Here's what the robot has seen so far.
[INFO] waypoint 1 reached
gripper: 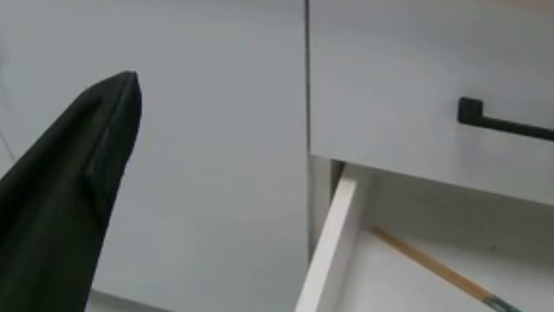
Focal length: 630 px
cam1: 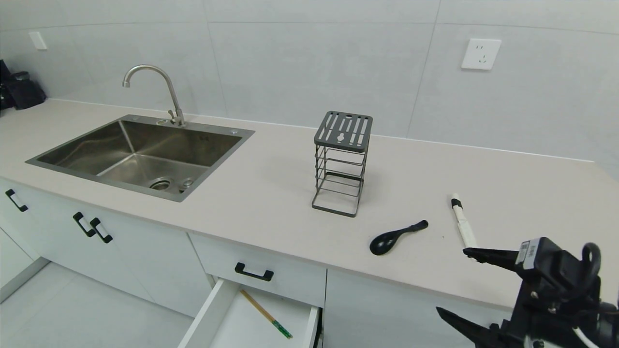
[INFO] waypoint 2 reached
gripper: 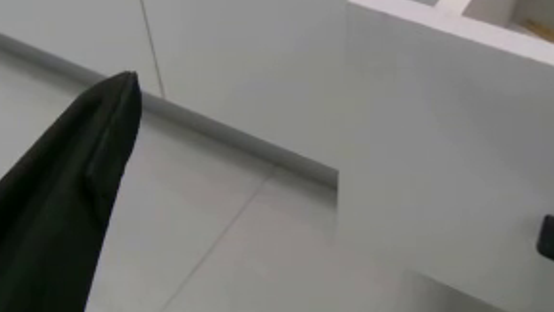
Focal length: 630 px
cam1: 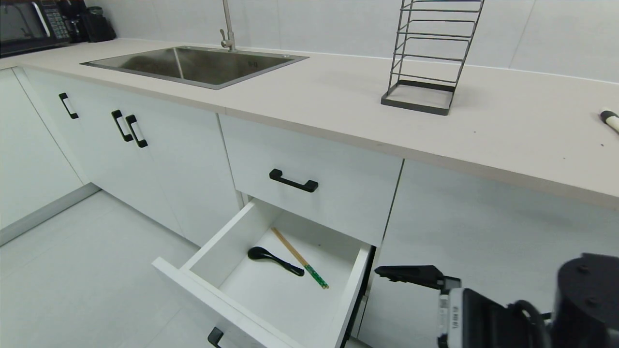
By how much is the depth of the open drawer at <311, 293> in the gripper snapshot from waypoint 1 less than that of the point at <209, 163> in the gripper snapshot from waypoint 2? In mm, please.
340 mm
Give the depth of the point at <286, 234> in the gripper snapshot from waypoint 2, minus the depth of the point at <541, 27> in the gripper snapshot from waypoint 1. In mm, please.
383 mm
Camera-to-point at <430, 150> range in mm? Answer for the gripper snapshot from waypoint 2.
356 mm
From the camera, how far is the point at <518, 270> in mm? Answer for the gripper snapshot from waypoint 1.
718 mm
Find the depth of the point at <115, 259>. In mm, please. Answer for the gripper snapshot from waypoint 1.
904 mm
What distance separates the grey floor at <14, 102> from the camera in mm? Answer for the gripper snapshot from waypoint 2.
1008 mm
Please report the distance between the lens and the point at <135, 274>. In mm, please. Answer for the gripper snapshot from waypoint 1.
917 mm
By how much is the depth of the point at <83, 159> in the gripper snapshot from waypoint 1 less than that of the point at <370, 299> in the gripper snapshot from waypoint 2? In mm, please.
658 mm
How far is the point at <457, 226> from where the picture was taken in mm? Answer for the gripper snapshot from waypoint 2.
389 mm
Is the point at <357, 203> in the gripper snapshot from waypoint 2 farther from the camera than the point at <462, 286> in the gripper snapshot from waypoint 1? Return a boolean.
False
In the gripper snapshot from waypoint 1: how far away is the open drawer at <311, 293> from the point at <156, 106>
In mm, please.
248 mm
